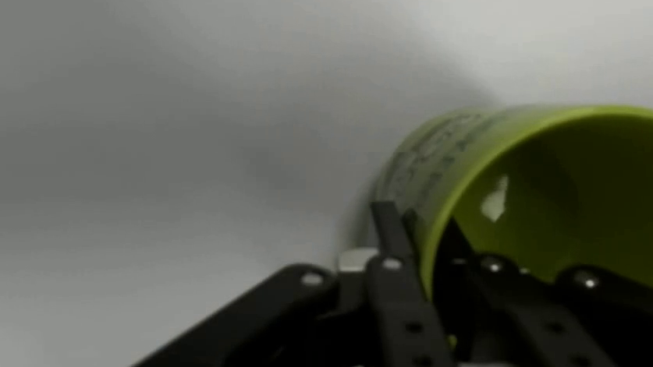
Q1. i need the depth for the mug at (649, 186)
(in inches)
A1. roughly 6.7 in

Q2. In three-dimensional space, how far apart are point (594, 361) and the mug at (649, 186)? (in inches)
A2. roughly 3.9 in

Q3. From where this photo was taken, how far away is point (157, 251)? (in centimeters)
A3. roughly 24.9 cm

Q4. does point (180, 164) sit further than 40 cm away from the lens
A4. no

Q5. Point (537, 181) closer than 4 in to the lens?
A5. no

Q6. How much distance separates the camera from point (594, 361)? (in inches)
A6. roughly 3.6 in

